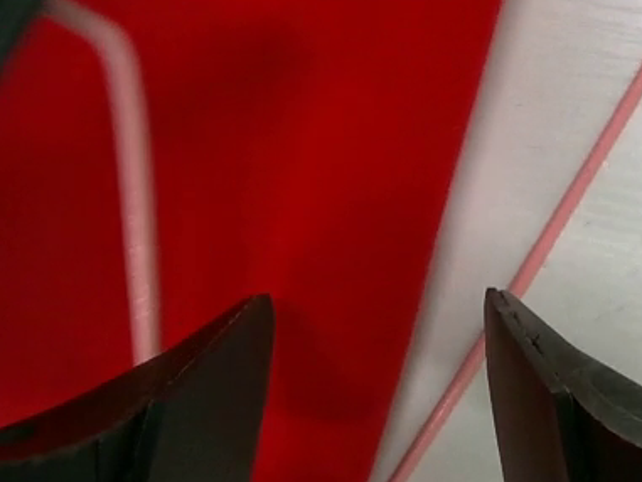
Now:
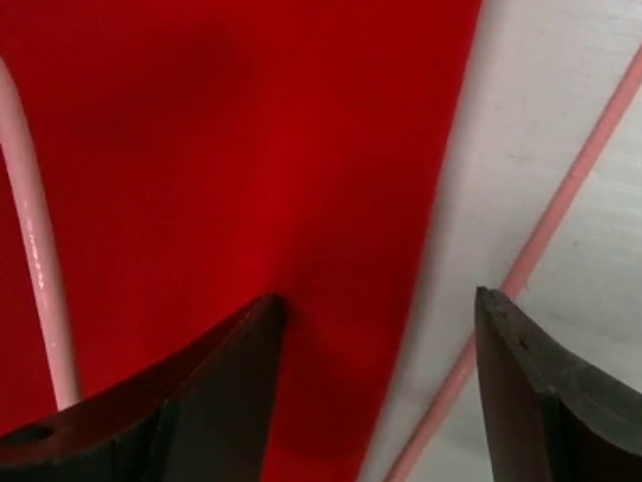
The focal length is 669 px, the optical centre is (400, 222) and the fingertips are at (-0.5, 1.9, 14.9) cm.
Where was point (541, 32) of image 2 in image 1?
[557, 38]
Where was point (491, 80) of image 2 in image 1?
[513, 80]
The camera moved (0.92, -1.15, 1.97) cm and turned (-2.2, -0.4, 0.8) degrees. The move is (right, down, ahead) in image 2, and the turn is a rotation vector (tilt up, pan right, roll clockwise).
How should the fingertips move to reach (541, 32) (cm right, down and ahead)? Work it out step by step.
In image 1: (557, 38)
Lens distortion: small
Corrected for the turn = (557, 38) rotated by (2.2, 0.4, -0.8) degrees = (561, 7)
Disparity in y = 7 - 32 = -25 px
Pixels from centre = 7 - 222 = -215 px
Depth = (focal length * move down - pixels from centre * move ahead) / disparity = (669 * (-1.15) - (-215) * 1.97) / (-25) = (-769.35 - (-423.55)) / (-25) = -345.8 / (-25) = 13.8 cm
Right of the camera = (x - centre x) * depth / focal length = (541 - 400) * 13.8 / 669 = 2.9 cm
Down from the camera = (y - centre y) * depth / focal length = (32 - 222) * 13.8 / 669 = -3.9 cm
From the fingertips = (right, down, depth) - fingertips = (2.9, -3.9, 13.8) - (-0.5, 1.9, 14.9) = (3.4, -5.8, -1.1) cm
Between the fingers? no
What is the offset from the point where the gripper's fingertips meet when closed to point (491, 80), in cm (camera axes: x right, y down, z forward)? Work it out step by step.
In image 1: (513, 80)
Lens distortion: small
Corrected for the turn = (513, 80) rotated by (2.2, 0.4, -0.8) degrees = (517, 51)
Disparity in y = 51 - 80 = -29 px
Pixels from centre = 51 - 222 = -171 px
Depth = (focal length * move down - pixels from centre * move ahead) / disparity = (669 * (-1.15) - (-171) * 1.97) / (-29) = (-769.35 - (-336.87)) / (-29) = -432.48 / (-29) = 14.9 cm
Right of the camera = (x - centre x) * depth / focal length = (491 - 400) * 14.9 / 669 = 2.0 cm
Down from the camera = (y - centre y) * depth / focal length = (80 - 222) * 14.9 / 669 = -3.2 cm
From the fingertips = (right, down, depth) - fingertips = (2.0, -3.2, 14.9) - (-0.5, 1.9, 14.9) = (2.5, -5.1, 0.0) cm
Between the fingers? no
